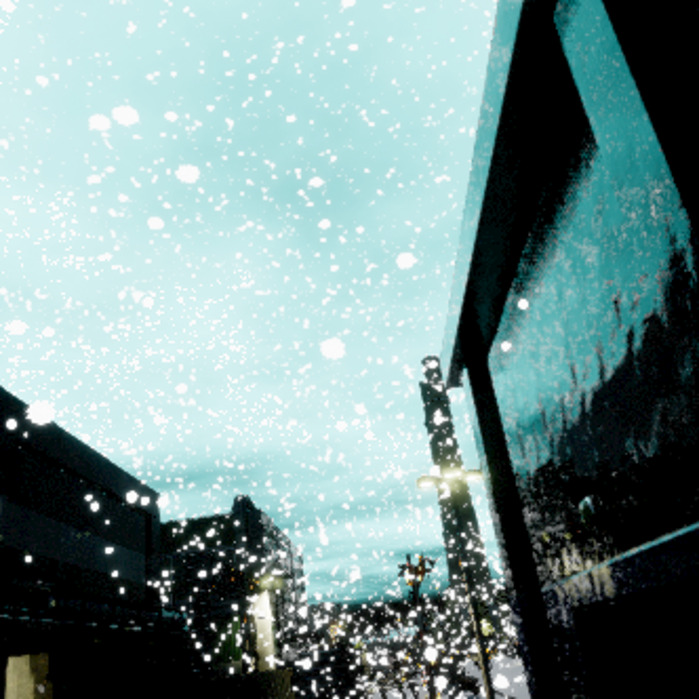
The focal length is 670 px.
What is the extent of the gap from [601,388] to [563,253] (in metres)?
1.95

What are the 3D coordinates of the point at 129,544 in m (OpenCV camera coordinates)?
(-7.58, 6.72, 22.90)

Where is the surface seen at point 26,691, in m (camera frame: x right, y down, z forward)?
(-5.16, 5.47, 10.54)

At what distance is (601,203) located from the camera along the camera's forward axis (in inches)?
305

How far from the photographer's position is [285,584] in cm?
5743

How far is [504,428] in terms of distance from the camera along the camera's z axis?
1455 cm

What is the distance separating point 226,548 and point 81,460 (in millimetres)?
30977

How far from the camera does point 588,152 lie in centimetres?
791

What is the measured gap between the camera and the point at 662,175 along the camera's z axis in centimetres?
525

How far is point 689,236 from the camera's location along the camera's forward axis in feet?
16.3

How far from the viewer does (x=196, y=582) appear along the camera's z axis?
87.7ft

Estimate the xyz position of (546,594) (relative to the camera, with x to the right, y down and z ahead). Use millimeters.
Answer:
(3767, 4709, 12877)

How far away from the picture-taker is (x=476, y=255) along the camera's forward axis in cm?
1114

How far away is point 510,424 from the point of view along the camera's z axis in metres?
13.9

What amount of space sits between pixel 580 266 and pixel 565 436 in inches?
115

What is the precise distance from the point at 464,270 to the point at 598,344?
3936 millimetres
